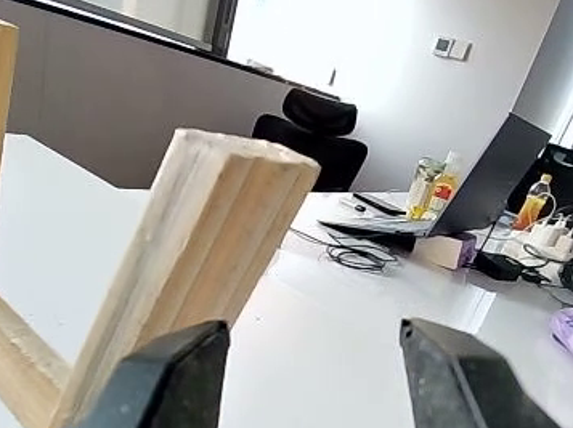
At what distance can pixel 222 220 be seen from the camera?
11.7 cm

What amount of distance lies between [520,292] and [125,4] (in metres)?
1.579

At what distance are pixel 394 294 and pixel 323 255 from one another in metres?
0.142

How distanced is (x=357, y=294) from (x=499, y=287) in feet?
1.272

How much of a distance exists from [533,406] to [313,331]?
47.7 centimetres

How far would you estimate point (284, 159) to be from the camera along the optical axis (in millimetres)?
122

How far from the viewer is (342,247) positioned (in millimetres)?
853

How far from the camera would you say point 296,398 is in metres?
0.398

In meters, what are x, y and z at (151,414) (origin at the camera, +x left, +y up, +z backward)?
(0.018, -0.027, -0.064)

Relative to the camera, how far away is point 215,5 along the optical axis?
81.90 inches

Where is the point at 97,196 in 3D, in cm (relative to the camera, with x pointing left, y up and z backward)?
(27.8, 2.2, -76.8)

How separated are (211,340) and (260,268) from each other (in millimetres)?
44

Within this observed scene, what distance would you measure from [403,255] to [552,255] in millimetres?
534

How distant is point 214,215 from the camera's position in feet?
0.375

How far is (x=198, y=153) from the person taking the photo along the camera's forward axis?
0.113 metres

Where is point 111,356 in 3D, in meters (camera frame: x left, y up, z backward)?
(0.045, -0.037, -0.125)

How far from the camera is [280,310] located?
0.560 meters

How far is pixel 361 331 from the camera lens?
558 millimetres
